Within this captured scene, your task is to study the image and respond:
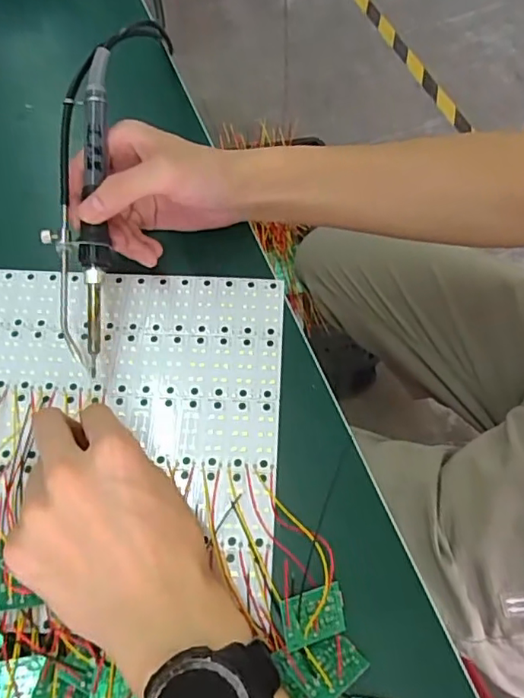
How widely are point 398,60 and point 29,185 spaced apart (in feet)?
5.010

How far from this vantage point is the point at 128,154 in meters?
0.374

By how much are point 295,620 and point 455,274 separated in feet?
1.290

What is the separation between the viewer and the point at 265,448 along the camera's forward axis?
1.157 feet

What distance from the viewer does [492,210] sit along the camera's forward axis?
1.282ft

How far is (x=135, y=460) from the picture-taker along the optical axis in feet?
0.911

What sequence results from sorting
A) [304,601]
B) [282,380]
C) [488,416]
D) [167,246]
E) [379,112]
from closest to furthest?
[304,601], [282,380], [167,246], [488,416], [379,112]

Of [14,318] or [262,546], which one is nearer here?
[262,546]

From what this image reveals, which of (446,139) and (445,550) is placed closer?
(446,139)

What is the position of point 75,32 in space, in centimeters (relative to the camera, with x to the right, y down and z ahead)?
(-17.7, -30.2, 52.9)

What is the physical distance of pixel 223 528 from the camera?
1.092 ft

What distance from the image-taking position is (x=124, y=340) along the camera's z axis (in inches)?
15.28

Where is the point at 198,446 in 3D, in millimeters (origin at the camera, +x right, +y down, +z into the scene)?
(-39, 61, 354)

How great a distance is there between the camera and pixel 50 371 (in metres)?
0.378

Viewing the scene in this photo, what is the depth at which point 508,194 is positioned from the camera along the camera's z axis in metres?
0.385

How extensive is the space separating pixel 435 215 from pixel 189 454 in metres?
0.242

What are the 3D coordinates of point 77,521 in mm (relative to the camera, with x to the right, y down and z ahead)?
(-85, 80, 267)

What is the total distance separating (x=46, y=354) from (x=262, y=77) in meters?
1.460

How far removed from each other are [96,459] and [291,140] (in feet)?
3.893

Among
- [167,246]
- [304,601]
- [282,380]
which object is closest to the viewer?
[304,601]

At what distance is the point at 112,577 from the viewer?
10.44 inches

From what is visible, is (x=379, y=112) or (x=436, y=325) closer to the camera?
(x=436, y=325)

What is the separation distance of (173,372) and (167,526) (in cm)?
12.2
